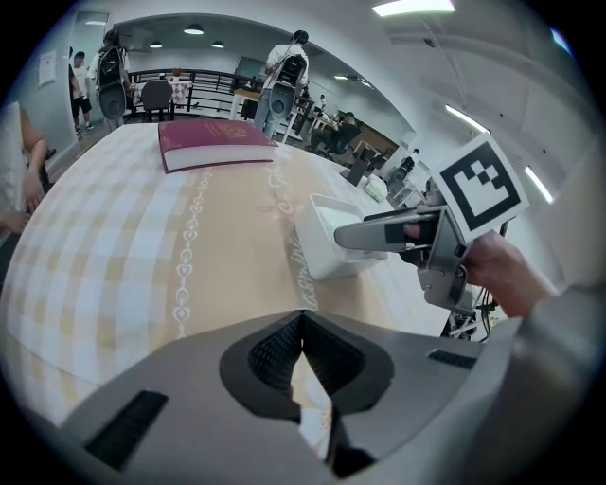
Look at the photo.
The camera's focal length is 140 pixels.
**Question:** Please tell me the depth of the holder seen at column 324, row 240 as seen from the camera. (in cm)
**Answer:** 18.6

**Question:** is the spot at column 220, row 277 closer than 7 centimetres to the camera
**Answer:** No.

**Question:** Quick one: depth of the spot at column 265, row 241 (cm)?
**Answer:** 21.6

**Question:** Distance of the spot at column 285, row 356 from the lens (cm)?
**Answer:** 7.7

